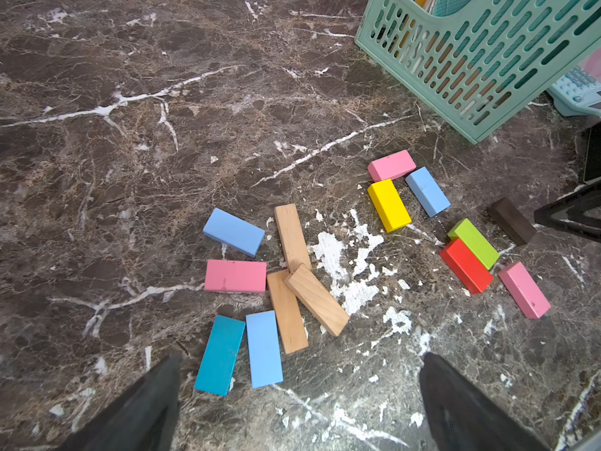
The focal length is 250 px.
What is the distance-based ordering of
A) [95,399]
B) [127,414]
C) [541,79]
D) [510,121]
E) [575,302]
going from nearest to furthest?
1. [127,414]
2. [95,399]
3. [541,79]
4. [575,302]
5. [510,121]

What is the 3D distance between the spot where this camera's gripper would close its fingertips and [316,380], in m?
0.18

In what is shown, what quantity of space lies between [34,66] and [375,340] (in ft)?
1.68

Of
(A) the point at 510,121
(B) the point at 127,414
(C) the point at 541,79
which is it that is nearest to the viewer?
(B) the point at 127,414

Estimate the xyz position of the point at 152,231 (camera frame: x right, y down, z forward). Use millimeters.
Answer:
(-160, 6, 273)

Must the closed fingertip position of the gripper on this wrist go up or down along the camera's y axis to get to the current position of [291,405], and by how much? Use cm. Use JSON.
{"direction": "down", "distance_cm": 11.2}

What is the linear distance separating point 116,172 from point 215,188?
11.0 cm

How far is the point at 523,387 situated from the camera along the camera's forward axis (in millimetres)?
288

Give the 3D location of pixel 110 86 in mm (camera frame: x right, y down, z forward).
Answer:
(-241, -166, 322)

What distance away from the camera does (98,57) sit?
33.3 cm

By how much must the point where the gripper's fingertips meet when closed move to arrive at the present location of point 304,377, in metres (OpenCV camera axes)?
(0.004, 0.092, 0.157)

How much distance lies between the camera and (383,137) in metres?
0.37

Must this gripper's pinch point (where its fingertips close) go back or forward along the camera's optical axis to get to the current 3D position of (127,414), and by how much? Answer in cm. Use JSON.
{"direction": "back", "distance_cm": 3.1}

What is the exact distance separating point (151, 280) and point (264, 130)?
21.6 cm

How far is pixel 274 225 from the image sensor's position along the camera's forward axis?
29.8 cm

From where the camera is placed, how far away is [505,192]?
0.38m

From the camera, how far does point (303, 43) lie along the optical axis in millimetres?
406

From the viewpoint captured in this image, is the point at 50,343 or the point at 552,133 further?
the point at 552,133

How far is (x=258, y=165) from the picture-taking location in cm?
32.1

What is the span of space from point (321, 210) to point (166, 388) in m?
0.25

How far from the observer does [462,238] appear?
1.047ft

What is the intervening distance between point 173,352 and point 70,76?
342mm

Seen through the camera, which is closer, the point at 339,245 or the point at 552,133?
the point at 339,245

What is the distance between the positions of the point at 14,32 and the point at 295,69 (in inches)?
14.33

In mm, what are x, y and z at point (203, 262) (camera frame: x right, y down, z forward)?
(-105, 37, 273)

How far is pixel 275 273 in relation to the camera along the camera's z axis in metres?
0.27

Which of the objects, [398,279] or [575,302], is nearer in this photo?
[398,279]
